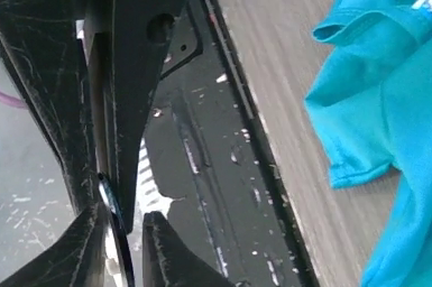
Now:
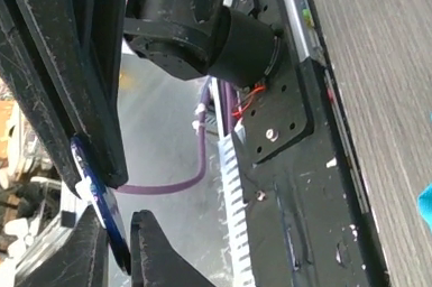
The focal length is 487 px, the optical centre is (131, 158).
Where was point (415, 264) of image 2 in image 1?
[298, 153]
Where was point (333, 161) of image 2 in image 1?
[223, 77]
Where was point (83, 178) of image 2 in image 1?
moved
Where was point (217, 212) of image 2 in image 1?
hidden
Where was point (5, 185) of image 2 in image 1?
out of view
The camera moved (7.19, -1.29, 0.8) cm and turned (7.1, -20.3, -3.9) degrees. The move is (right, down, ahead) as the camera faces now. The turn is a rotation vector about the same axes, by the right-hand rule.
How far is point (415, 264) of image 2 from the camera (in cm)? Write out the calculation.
Same point in image 1: (298, 153)
Lens distortion: small
Without the rotation = (298, 153) rotated by (-7.1, 20.3, 3.9) degrees = (529, 241)
Parallax in x = 529 − 415 = 114 px
Pixels from centre = 529 − 131 = 398 px
Depth = (focal length × move right − pixels from centre × move ahead) / parallax = (487 × 7.19 − 398 × 0.8) / 114 = (3501.53 − 318.4) / 114 = 3183.13 / 114 = 27.9 cm
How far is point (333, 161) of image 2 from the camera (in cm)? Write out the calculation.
Same point in image 1: (223, 77)
Lens distortion: small
Without the rotation = (223, 77) rotated by (-7.1, 20.3, 3.9) degrees = (425, 145)
Parallax in x = 425 − 333 = 92 px
Pixels from centre = 425 − 131 = 294 px
Depth = (focal length × move right − pixels from centre × move ahead) / parallax = (487 × 7.19 − 294 × 0.8) / 92 = (3501.53 − 235.2) / 92 = 3266.33 / 92 = 35.5 cm
